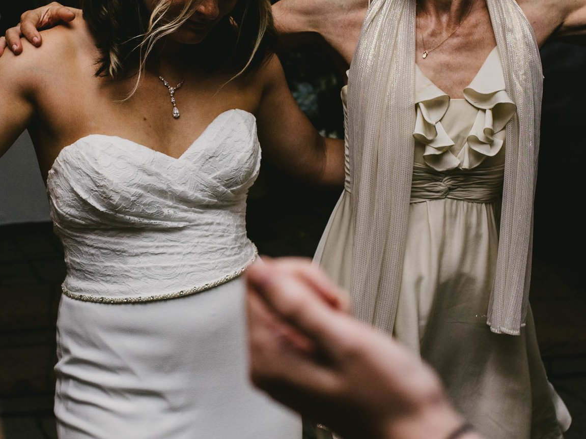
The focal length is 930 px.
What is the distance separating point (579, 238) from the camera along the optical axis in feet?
23.3

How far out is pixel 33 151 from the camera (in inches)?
271

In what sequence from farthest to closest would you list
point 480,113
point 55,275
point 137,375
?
point 55,275
point 480,113
point 137,375

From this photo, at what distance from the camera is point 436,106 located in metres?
2.78

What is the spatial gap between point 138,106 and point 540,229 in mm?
5405

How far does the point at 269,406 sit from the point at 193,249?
0.46 m

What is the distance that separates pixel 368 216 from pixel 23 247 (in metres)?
4.58

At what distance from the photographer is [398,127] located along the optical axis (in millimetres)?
2727

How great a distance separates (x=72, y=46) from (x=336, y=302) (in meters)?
1.80

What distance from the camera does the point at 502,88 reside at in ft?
9.17

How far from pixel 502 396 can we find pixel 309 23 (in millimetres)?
1293

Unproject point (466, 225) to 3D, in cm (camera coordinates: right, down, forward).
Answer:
(52, 1, 287)

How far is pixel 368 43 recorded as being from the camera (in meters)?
2.80

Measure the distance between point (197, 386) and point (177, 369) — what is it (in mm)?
73

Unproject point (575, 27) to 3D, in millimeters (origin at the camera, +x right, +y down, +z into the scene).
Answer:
(877, -604, 2979)

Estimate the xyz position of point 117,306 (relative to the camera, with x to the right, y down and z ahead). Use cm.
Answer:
(-45, 23, 238)

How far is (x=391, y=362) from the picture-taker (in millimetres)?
808

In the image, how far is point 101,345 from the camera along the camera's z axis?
7.80 feet

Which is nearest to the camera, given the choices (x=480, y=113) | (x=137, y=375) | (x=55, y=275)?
(x=137, y=375)

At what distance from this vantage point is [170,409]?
238cm

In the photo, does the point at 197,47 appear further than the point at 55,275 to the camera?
No

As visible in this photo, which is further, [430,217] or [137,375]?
[430,217]
